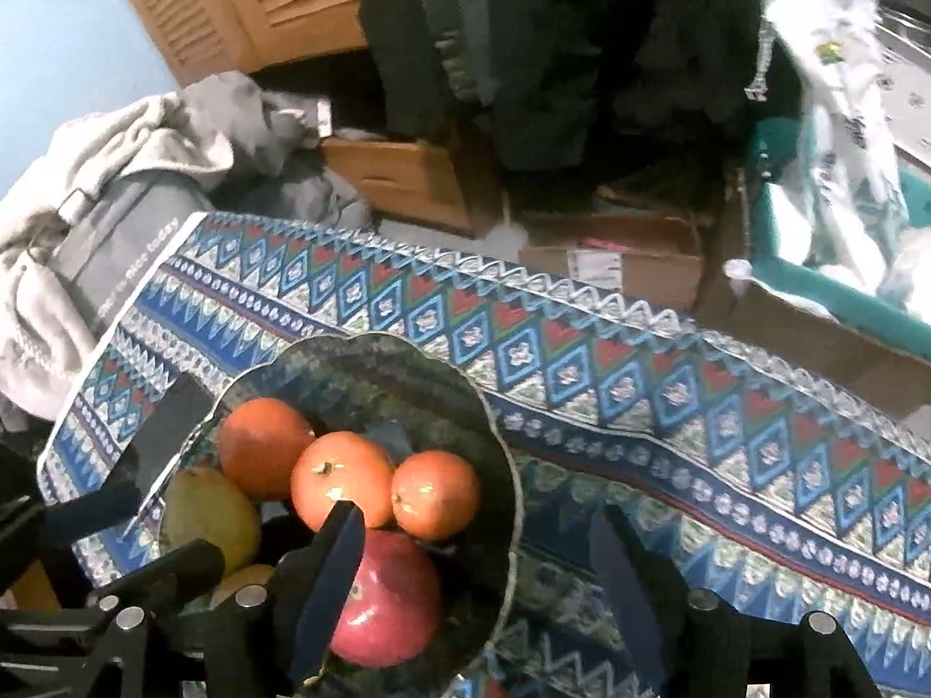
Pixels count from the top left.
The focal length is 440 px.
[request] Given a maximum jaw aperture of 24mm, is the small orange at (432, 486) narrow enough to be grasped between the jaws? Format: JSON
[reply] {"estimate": false}
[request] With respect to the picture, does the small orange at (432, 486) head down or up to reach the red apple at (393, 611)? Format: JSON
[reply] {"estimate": "down"}
